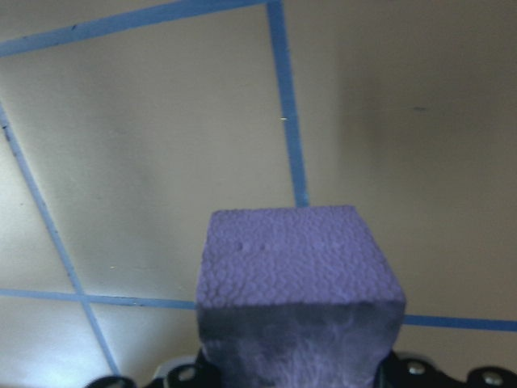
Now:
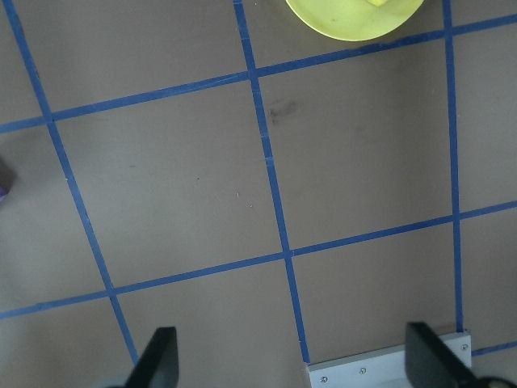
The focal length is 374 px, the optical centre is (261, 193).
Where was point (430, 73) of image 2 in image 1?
out of view
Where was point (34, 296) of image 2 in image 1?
[185, 291]
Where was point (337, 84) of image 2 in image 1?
out of view
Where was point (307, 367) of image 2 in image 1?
out of view
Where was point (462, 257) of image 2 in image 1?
out of view
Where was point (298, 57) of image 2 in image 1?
out of view
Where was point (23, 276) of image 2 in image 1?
[174, 263]
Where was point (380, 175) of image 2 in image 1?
out of view
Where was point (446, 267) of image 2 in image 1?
out of view
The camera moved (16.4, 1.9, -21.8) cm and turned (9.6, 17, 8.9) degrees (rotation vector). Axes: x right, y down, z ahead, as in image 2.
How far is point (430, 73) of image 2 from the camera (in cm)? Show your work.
In image 1: out of view, so can't triangulate
Depth ≈ 45.2 cm
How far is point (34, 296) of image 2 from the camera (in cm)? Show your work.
In image 1: (185, 291)
Lens distortion: small
Corrected for the turn = (185, 291) rotated by (-9.6, -17, -8.9) degrees = (74, 400)
Shift in y = 400 − 296 = 104 px
Pixels from centre = 400 − 193 = 207 px
Depth = (focal length × move down − pixels from centre × move ahead) ÷ shift = (374 × 1.9 − 207 × (-21.8)) ÷ 104 = (710.6 − (-4512.6)) ÷ 104 = 5223.2 ÷ 104 = 50.2 cm
